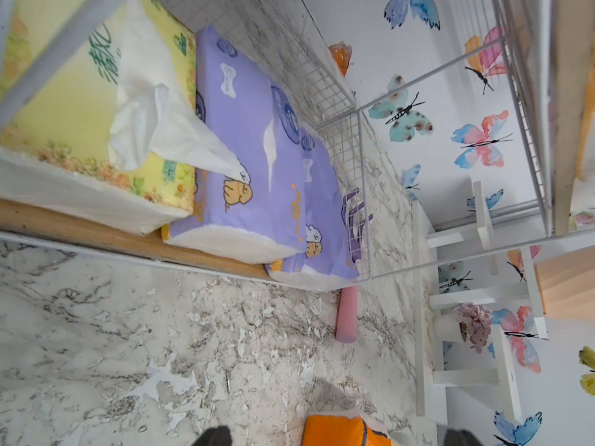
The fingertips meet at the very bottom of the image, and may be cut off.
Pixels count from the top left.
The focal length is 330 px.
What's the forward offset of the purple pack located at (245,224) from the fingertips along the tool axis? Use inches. Something like 5.4 in.
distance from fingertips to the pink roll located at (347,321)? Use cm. 32.5 cm, roughly.
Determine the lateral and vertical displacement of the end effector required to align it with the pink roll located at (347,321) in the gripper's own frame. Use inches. Aligning the claw with the pink roll located at (347,321) in the gripper's own frame takes 0.6 in right and 6.7 in down.
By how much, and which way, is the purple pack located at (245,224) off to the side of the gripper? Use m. For the purple pack located at (245,224): 0.059 m left.
